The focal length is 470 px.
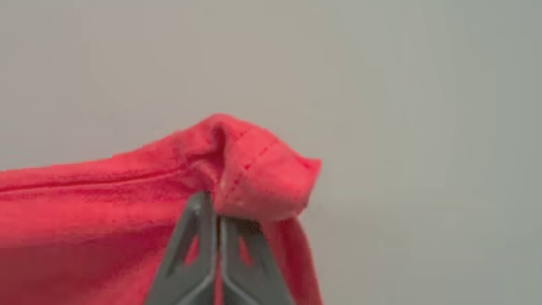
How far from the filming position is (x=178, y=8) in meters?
0.240

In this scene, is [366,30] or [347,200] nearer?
[366,30]

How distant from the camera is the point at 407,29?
23.7 cm

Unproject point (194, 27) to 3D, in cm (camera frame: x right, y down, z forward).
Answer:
(-4.1, -6.6, 24.4)

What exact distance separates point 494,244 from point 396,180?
78 mm

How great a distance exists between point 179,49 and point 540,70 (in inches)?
7.07

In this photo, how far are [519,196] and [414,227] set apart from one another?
0.194 ft

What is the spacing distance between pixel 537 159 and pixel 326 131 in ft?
0.363

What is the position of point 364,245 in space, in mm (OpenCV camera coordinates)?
(61, 61, 317)

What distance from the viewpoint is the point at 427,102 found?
0.836 feet

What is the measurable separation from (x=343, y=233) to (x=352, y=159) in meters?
0.058

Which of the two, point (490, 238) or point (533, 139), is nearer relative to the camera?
point (533, 139)

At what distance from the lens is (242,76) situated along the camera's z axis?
0.255 m

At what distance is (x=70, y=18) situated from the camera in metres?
0.254

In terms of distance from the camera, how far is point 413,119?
0.260 m

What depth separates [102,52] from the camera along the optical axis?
0.866 ft

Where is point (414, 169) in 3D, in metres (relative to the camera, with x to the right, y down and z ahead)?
(0.080, 0.010, 0.276)

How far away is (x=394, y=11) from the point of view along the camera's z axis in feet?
0.765

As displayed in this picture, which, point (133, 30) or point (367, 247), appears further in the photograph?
point (367, 247)

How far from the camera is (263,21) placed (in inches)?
9.43

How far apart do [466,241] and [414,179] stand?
2.33 inches
